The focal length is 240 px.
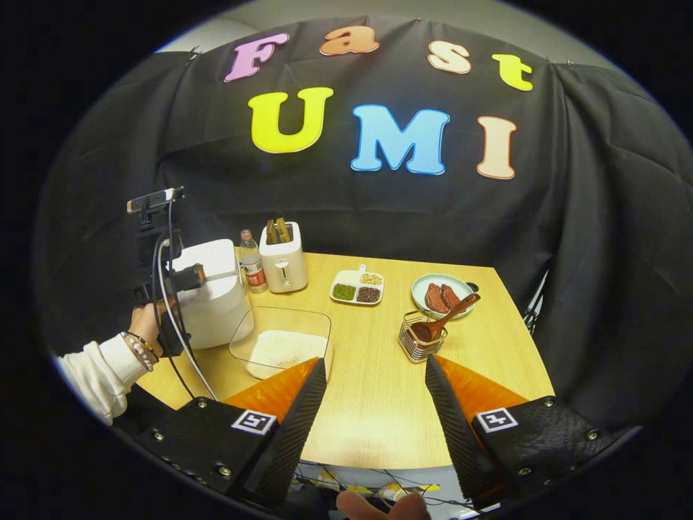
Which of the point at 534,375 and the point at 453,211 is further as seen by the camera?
the point at 453,211

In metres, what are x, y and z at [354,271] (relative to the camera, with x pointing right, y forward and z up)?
(0.028, 0.793, -0.044)

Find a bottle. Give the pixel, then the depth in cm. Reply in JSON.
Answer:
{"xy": [251, 268], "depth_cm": 64.5}

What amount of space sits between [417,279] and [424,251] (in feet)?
0.68

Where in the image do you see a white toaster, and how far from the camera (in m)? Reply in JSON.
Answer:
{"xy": [284, 263], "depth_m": 0.637}

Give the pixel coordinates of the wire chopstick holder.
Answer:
[413,344]

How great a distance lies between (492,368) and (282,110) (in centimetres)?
114.0

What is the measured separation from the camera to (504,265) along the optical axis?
84.4 centimetres

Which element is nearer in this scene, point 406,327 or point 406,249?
point 406,327

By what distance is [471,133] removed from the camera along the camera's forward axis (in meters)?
0.64

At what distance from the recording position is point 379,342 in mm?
534

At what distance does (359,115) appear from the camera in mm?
679

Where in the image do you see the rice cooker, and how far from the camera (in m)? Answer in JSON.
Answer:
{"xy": [210, 296], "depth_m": 0.416}

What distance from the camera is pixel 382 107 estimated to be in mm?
651

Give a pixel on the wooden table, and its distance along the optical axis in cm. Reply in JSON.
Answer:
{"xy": [373, 404], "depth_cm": 37.8}

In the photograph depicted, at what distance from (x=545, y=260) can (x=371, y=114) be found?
3.228 feet

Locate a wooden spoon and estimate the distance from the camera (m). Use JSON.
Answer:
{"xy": [445, 318], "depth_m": 0.421}

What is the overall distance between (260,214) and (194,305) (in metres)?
0.59

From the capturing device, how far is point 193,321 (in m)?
0.41

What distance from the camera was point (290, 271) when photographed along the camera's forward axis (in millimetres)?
660

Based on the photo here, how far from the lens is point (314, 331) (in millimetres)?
538

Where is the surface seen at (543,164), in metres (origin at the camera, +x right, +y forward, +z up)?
(0.800, 0.618, 0.472)
